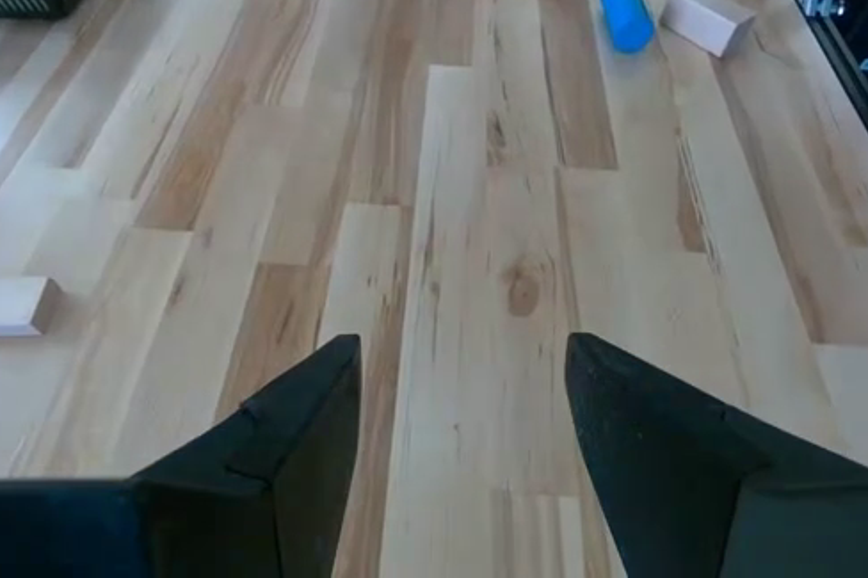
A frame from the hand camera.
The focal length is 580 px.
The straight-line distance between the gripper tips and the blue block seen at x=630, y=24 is 0.42 meters.
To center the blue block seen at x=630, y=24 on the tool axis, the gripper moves 0.15 meters right and 0.08 meters up.
